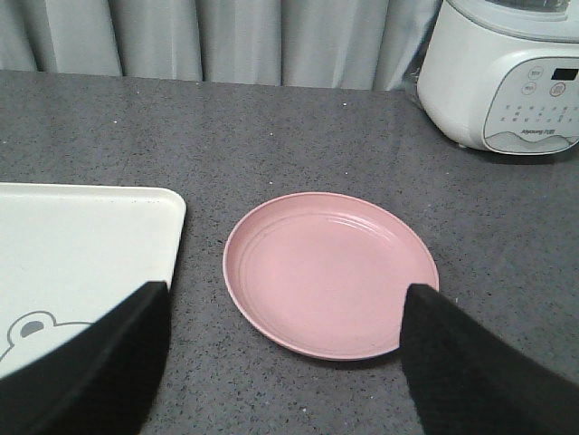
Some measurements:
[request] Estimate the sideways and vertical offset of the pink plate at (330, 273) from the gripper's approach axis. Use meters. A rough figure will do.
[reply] Aligning the claw with the pink plate at (330, 273) in the gripper's frame takes 0.04 meters to the right and 0.15 meters down.
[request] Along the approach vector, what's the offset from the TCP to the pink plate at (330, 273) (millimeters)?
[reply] The pink plate at (330, 273) lies ahead of the gripper tips, along the gripper axis, by 275 millimeters.
